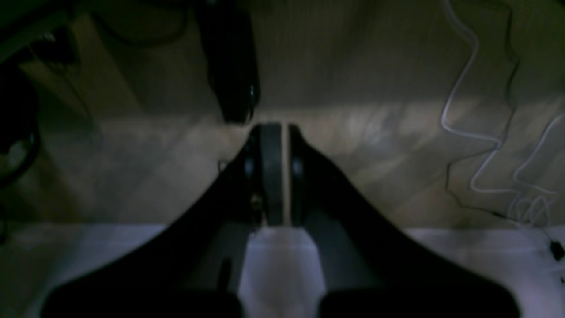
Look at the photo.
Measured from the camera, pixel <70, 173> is 0.96 m away.
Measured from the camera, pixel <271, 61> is 0.63 m away.
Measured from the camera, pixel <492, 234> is 1.14 m away.
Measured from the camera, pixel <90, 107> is 0.74 m away.
